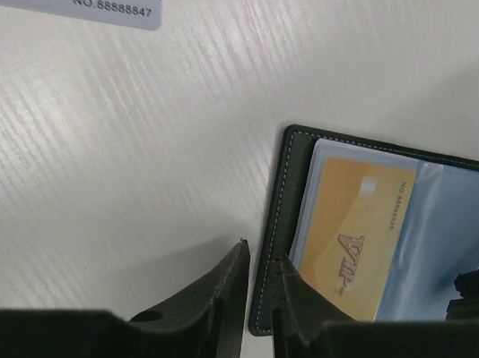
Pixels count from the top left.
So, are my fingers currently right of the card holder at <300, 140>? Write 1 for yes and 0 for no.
0
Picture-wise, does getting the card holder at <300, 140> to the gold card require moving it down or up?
down
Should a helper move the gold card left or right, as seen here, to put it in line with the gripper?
left
